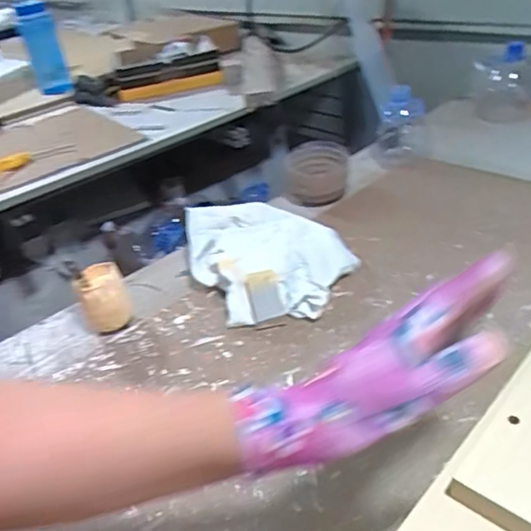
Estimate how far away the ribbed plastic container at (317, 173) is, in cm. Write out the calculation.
Edges: (317, 141), (317, 206)
Real span ≈ 10.7 cm
Span in the image = 206 - 141 = 65 px
Focal length ≈ 550 px
Depth = focal length · real span / span in the image = 550 · 10.7 / 65 = 90.5 cm
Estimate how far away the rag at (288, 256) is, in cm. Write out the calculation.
Edges: (187, 261), (360, 261)
Real span ≈ 23.1 cm
Span in the image = 360 - 187 = 173 px
Depth = focal length · real span / span in the image = 550 · 23.1 / 173 = 73.4 cm
